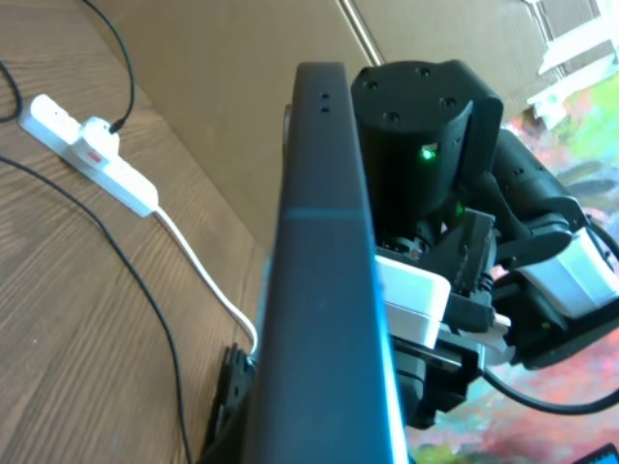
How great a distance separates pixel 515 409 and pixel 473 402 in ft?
0.438

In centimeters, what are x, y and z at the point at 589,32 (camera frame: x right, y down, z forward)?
(54.8, -39.0, 83.3)

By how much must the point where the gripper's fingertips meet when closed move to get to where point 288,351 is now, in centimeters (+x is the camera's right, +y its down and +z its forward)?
(0.2, -1.8, -3.9)

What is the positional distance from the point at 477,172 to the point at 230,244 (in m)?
0.673

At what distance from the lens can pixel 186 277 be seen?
63.8 cm

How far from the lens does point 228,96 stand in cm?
85.7

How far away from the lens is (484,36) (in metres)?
0.830

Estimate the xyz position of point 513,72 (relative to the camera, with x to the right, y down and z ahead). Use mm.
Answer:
(413, -323, 860)

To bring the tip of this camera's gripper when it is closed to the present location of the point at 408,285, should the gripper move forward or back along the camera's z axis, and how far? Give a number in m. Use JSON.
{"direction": "forward", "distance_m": 0.040}

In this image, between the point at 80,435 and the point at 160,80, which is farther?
the point at 160,80

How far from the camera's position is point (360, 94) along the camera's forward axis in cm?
20.0

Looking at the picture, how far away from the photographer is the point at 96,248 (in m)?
0.491

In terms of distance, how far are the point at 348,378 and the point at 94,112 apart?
716 mm

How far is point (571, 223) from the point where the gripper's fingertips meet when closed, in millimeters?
239

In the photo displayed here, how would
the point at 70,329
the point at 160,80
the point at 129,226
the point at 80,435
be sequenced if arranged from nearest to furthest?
the point at 80,435 < the point at 70,329 < the point at 129,226 < the point at 160,80

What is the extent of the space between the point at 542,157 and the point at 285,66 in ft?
1.951

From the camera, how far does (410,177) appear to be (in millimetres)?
200

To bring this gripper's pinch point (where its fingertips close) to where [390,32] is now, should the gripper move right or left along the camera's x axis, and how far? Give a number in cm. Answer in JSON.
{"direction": "right", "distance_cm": 16.1}

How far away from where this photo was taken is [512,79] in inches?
34.03

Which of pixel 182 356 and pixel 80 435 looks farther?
pixel 182 356

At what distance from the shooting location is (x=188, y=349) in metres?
0.551

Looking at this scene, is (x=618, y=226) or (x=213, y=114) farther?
(x=618, y=226)

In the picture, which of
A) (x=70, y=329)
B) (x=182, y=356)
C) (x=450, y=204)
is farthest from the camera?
(x=182, y=356)

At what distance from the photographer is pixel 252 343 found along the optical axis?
2.348 feet

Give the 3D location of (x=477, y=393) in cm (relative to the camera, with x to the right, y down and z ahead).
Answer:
(49.7, 48.0, 125.4)

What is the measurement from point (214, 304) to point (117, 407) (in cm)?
27.7

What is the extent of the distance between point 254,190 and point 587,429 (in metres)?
1.279
